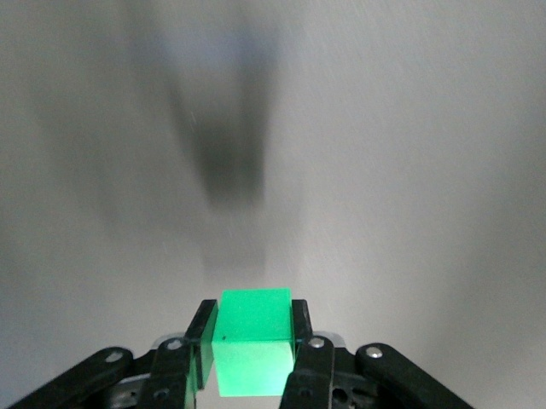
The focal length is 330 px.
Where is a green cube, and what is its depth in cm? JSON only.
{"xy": [252, 336], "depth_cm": 13.0}
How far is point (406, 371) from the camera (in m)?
0.100
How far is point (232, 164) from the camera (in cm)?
19.5
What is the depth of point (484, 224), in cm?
22.3
